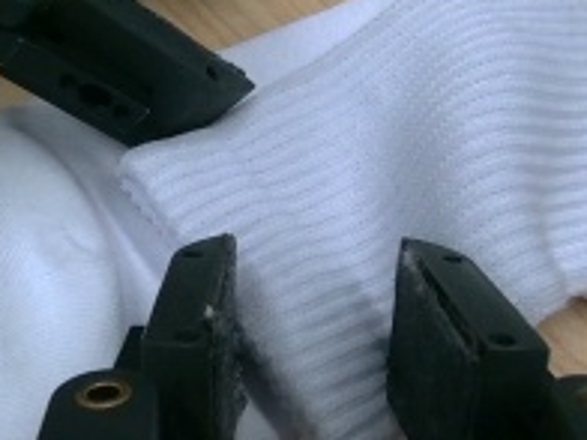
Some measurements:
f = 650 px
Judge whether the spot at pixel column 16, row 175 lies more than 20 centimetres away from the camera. no
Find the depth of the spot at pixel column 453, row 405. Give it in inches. approximately 2.8 inches
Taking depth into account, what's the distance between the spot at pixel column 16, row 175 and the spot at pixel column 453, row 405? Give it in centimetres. approximately 7.9 centimetres
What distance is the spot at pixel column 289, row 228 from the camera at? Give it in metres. approximately 0.107 metres
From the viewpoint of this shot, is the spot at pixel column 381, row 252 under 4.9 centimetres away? no
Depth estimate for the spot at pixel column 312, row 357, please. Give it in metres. approximately 0.094 metres
